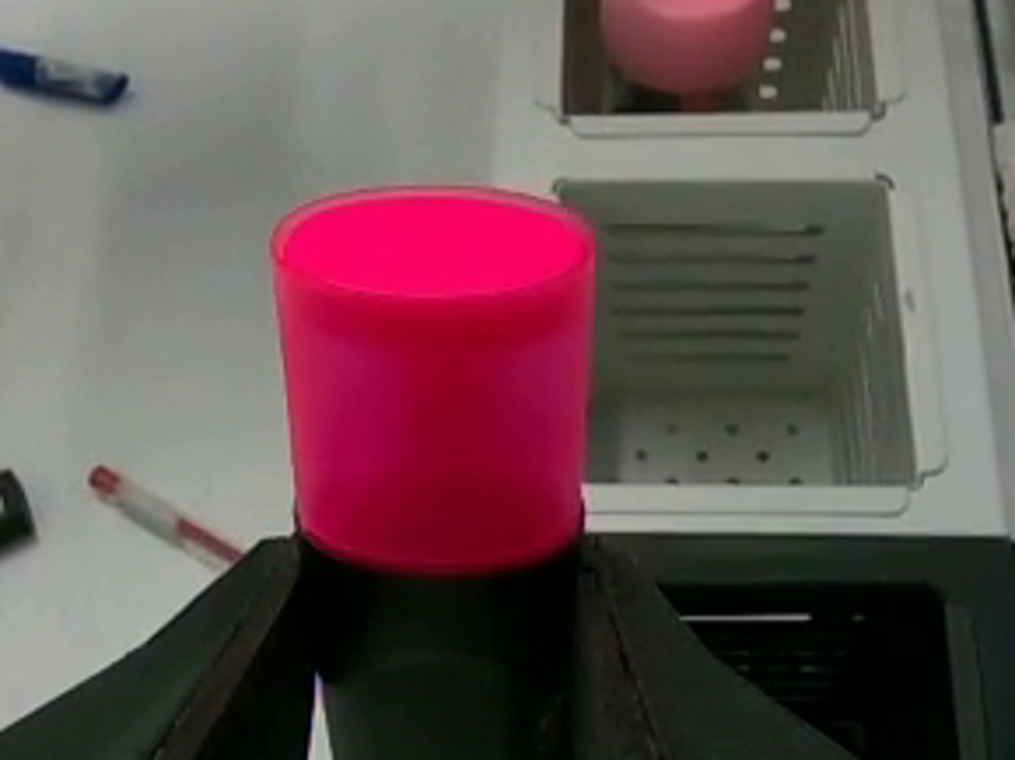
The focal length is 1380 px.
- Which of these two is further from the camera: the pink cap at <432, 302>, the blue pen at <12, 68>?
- The blue pen.
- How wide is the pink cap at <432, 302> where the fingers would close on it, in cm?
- 2.7cm.
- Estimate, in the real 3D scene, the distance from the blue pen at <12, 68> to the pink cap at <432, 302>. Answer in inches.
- 17.7in.
